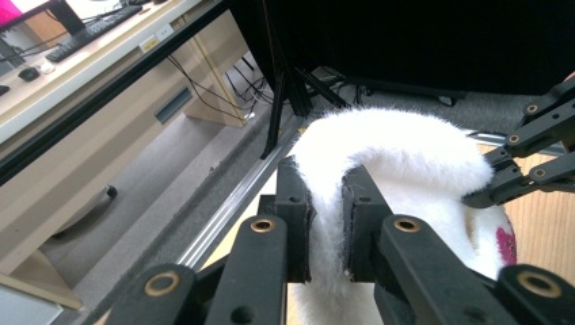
How much distance separates the camera from the white fur at column 326, row 224, in m?
=> 0.09
Please tell me whether the spot at column 495, row 229 or the spot at column 125, row 56 is farther from the camera.
=> spot at column 125, row 56
which of the spot at column 58, row 249 and the spot at column 380, row 15 does the camera see from farther away
=> spot at column 58, row 249
How far does the camera sit from the spot at column 433, row 64, in m?
=> 1.24
what depth is the spot at column 258, row 49 at
I need it in m.
=> 1.40
What's the z-distance of the spot at column 121, row 283 from the camera, in m?
=> 1.25
how far away is the white fur at column 326, row 224 from the spot at column 495, row 229
I need it in m.
=> 0.17
